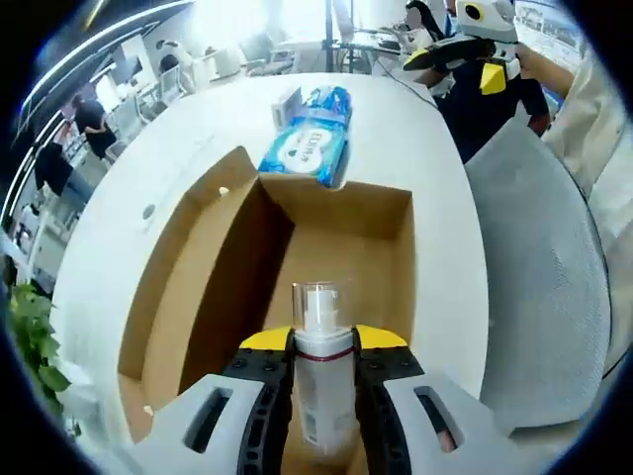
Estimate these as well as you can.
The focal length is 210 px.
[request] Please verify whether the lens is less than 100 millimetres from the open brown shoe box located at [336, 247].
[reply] no
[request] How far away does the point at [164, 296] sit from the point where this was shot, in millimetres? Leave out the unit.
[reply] 215
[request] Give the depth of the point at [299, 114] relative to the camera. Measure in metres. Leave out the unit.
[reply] 0.353
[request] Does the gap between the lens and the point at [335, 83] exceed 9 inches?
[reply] yes
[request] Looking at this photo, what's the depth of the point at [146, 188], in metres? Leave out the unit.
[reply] 0.357
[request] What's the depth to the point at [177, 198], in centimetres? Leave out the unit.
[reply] 32.4
